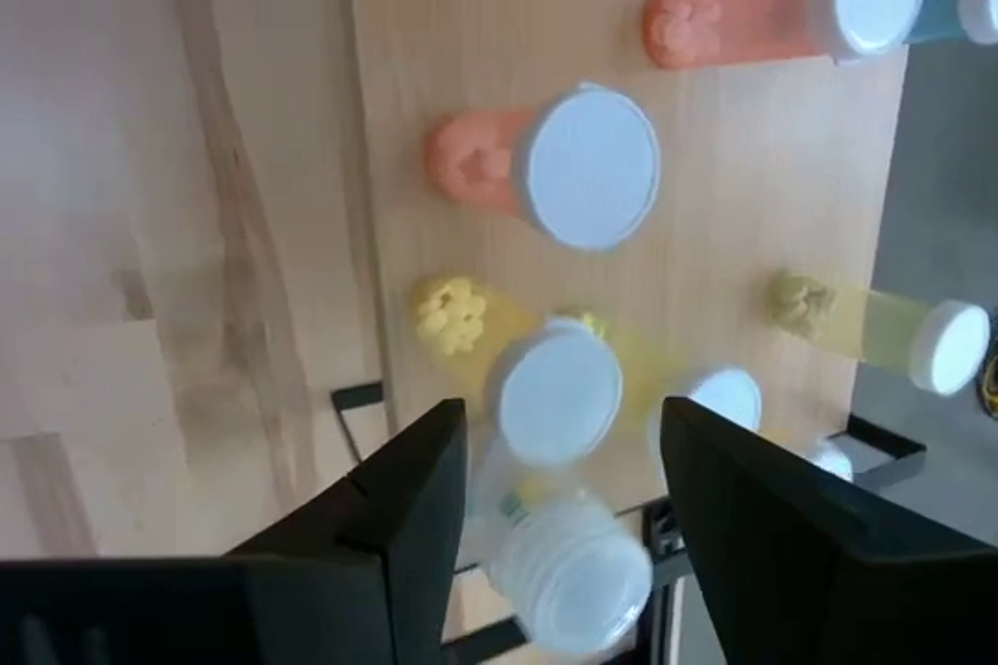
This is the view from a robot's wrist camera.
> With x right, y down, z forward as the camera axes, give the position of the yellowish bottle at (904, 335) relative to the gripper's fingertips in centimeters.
10.1, -1.8, 6.4
